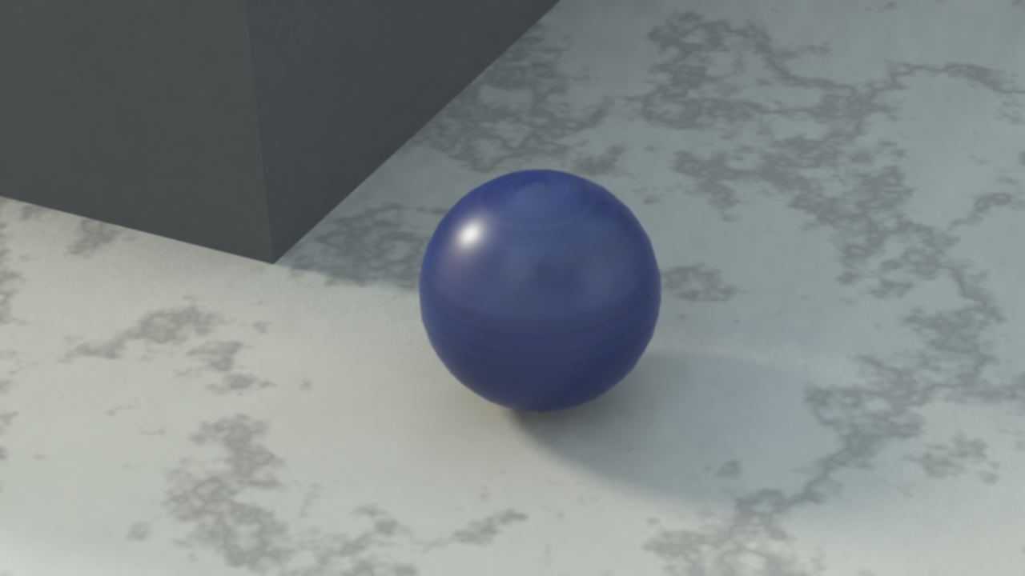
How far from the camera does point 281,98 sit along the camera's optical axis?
48.9cm

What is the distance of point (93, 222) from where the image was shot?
0.517 meters

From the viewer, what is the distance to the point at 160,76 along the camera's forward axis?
0.489 metres

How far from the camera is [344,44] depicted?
0.506m

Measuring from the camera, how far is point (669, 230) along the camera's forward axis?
50.5cm

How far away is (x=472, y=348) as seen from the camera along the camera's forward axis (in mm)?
433

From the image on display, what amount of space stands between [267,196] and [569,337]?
3.51 inches

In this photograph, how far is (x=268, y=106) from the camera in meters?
0.485

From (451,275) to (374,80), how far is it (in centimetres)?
9.8

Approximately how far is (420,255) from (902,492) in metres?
0.117

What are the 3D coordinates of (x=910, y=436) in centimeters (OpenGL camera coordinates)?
(7.0, -2.6, -44.3)

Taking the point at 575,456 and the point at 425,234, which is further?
the point at 425,234

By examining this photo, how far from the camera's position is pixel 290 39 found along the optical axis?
0.487m

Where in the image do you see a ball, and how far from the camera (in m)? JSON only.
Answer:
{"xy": [540, 290], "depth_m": 0.427}

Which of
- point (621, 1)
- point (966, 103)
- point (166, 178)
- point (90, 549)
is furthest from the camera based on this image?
point (621, 1)

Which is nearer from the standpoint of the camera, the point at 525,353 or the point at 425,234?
the point at 525,353

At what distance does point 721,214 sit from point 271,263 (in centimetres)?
9.1

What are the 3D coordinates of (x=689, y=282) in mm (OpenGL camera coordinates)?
(34, 1, -488)
